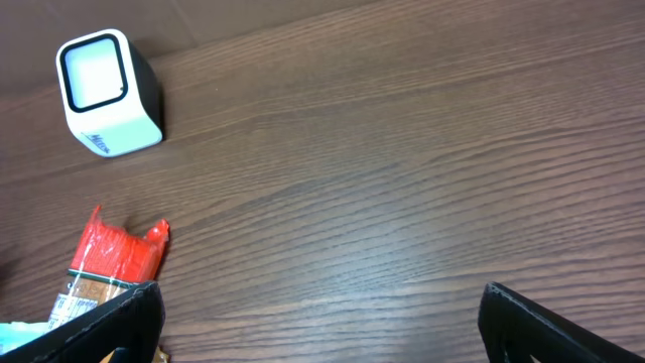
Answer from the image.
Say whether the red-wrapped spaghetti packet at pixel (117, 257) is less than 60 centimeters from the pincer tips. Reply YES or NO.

YES.

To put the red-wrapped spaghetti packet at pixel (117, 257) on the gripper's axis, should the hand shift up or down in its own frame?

Down.

